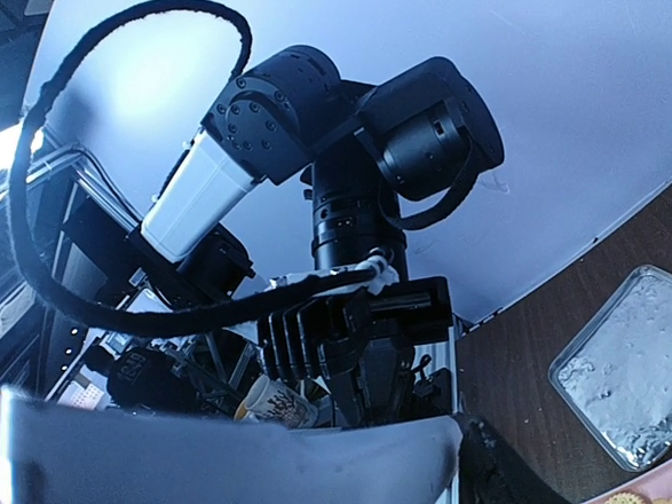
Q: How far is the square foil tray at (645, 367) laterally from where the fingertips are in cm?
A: right: 28.6 cm
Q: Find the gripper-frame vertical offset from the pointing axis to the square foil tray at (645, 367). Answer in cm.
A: down: 17.3 cm
